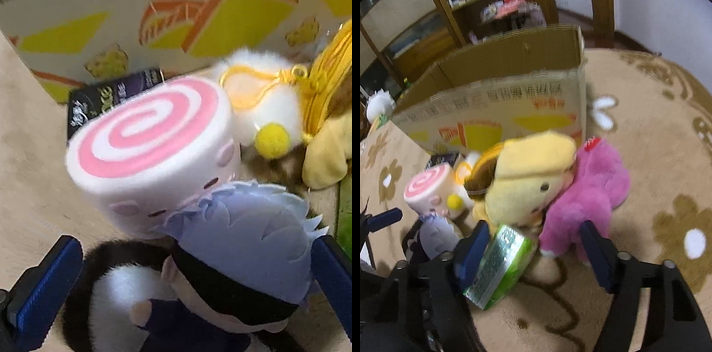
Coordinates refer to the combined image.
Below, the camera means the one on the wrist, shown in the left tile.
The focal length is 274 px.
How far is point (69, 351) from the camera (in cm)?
12.1
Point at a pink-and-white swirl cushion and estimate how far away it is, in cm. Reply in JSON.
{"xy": [152, 154], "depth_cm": 10.3}
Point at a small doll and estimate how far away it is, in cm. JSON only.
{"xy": [223, 283], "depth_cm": 10.1}
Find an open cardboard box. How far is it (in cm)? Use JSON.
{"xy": [200, 3], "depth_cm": 12.5}
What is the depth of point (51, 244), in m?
0.145
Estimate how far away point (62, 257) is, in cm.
8.7
